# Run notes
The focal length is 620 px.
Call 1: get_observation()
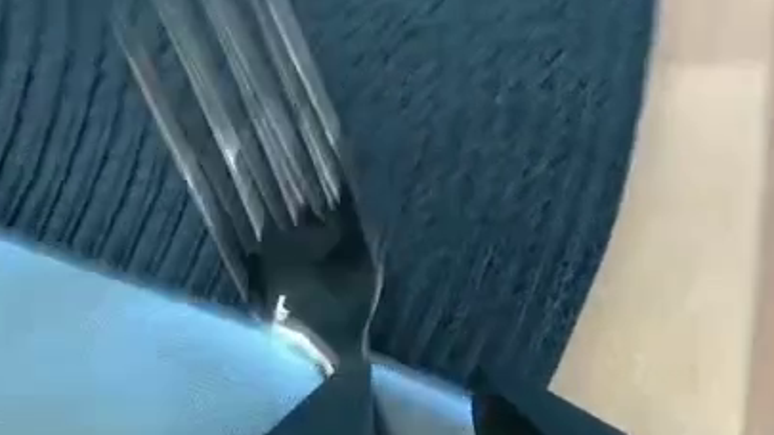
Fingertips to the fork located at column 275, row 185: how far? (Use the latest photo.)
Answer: ~46 millimetres
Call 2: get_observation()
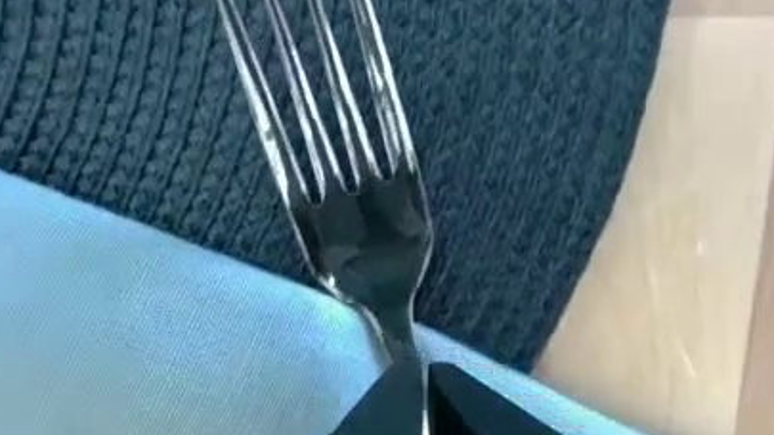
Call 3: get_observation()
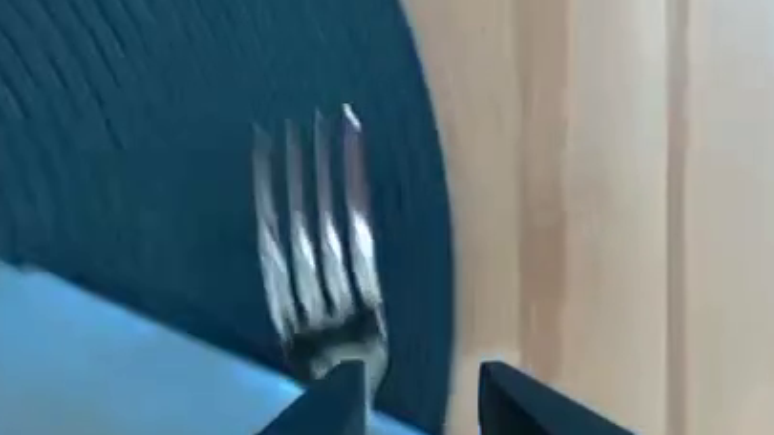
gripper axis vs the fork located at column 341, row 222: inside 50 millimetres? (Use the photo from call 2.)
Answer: yep
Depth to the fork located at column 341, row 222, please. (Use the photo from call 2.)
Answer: ~106 millimetres
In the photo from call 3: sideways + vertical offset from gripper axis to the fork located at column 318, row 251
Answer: left by 24 millimetres, up by 11 millimetres
